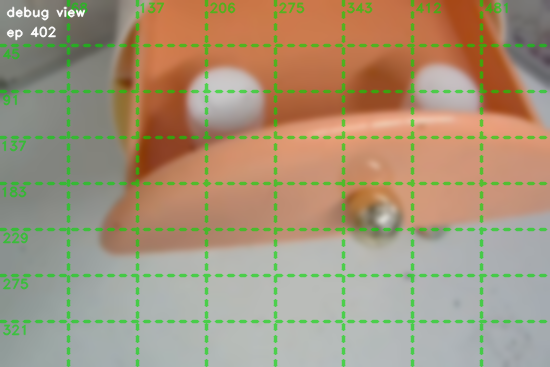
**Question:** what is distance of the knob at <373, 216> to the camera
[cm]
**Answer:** 19.2

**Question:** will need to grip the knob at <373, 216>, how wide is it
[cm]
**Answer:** 2.1

